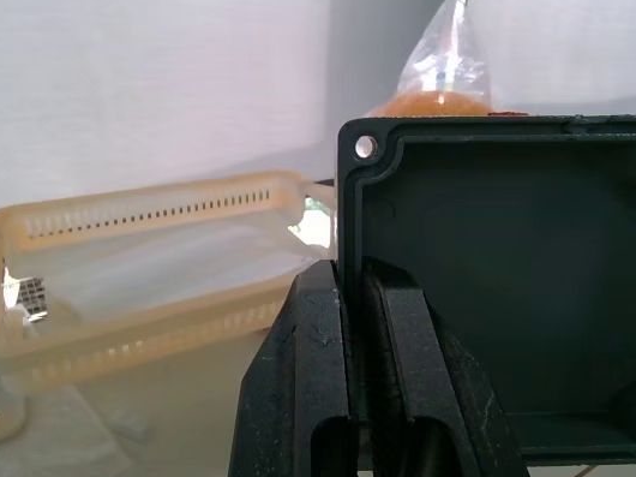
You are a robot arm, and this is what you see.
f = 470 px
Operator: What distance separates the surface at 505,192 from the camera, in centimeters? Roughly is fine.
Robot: It's roughly 10 centimeters from the lens.
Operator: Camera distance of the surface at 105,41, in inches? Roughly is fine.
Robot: 22 inches from the camera.
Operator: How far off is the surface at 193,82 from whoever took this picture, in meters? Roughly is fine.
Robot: Maybe 0.63 meters.
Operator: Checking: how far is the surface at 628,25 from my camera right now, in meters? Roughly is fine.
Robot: About 0.74 meters.
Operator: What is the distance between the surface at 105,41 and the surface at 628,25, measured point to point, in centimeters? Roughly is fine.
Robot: ~77 centimeters
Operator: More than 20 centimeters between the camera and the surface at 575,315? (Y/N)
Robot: N
